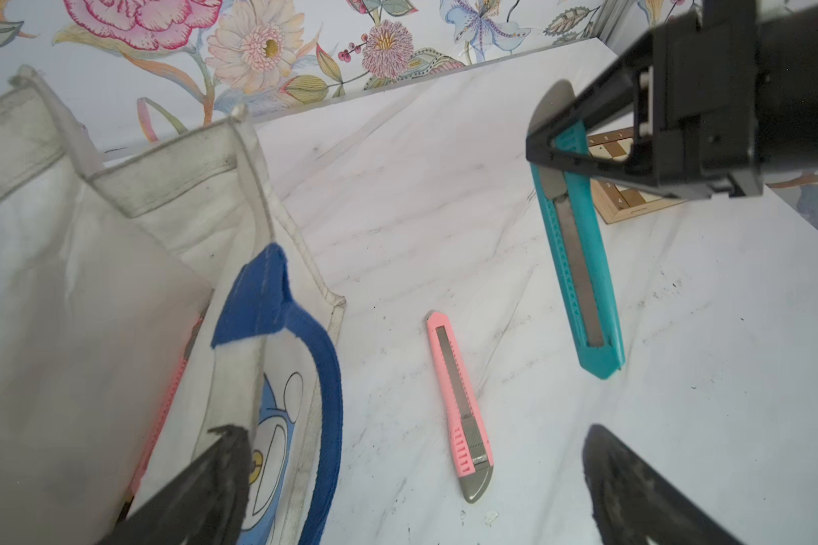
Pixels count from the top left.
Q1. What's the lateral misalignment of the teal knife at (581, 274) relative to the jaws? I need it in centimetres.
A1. 9.4 right

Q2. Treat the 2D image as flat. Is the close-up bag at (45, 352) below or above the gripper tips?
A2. above

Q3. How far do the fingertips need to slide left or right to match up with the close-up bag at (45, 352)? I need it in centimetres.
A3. 21.8 left

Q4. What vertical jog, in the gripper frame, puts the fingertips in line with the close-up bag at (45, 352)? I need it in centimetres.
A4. 4.9 down

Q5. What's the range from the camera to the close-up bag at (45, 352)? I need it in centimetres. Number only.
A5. 19.7

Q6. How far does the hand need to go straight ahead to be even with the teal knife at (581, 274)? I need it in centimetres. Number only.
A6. 10.8

